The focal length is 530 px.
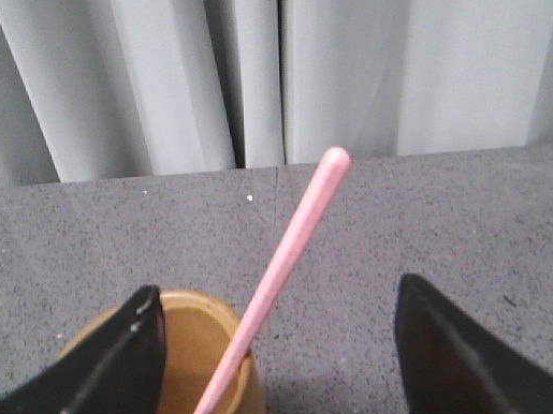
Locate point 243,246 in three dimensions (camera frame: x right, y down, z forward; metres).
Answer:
(-0.028, 0.033, 0.449)

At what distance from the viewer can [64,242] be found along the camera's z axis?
18.89 inches

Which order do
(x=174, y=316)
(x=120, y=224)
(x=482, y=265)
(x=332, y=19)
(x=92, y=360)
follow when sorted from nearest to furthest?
(x=92, y=360) < (x=174, y=316) < (x=482, y=265) < (x=332, y=19) < (x=120, y=224)

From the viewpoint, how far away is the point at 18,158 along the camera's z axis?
574 millimetres

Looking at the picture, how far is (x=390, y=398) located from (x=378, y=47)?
31.4cm

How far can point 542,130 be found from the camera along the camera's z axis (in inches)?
20.65

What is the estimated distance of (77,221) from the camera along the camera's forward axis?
50.3 centimetres

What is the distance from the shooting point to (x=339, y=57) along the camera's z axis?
480 mm

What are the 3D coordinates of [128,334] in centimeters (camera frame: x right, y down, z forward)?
(-2.5, 2.1, 9.1)

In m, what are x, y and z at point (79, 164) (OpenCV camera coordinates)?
(-0.205, -0.044, 0.552)

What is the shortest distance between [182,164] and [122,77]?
0.105 m

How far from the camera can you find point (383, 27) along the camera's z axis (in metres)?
0.482

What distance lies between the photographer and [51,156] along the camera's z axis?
0.572 metres

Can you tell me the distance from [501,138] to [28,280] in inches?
17.94

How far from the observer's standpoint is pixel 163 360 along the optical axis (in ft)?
0.358

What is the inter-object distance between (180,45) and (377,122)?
216 millimetres

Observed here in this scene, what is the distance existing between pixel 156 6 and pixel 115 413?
419 mm

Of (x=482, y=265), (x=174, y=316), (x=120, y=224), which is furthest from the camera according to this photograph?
(x=120, y=224)

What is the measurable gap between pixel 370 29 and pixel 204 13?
15.2cm

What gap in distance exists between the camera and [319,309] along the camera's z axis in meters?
0.388

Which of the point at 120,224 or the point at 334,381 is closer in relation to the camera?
the point at 334,381

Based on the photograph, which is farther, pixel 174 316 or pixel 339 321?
pixel 339 321

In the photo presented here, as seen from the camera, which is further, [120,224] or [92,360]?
[120,224]
